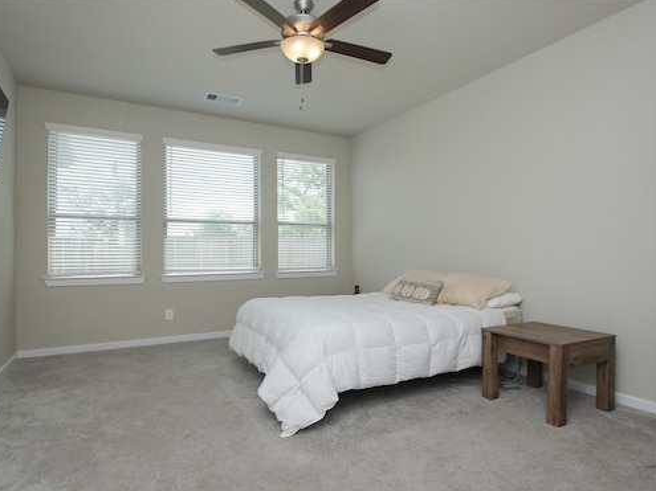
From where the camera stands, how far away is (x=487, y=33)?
320 cm

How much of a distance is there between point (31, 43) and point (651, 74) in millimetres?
4610

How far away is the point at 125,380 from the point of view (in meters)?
3.39

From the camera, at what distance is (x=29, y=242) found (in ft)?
13.5

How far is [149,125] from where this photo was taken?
469 centimetres

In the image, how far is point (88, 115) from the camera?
4.37 meters

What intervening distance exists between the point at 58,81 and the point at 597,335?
5137 mm

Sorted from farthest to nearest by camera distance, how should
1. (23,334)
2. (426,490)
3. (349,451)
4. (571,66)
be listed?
(23,334) > (571,66) > (349,451) > (426,490)

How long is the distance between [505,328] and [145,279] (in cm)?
375

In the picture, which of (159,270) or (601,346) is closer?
(601,346)

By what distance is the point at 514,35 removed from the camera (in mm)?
3231

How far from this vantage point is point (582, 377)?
3152 millimetres

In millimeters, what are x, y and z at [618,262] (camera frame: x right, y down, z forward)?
(2060, 123, 2952)

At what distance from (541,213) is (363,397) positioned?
210 cm

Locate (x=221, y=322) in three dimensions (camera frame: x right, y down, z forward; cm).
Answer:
(-132, 96, 507)

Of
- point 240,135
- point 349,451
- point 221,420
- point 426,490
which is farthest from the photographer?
point 240,135

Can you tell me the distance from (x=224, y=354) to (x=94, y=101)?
3.06 metres

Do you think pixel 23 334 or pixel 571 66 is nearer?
pixel 571 66

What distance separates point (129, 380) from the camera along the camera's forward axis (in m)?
3.39

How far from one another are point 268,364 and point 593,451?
2.04 meters

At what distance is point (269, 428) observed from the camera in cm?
249

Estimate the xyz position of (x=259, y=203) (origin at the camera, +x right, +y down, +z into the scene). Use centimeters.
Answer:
(-91, -56, 537)

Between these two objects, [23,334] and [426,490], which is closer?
[426,490]
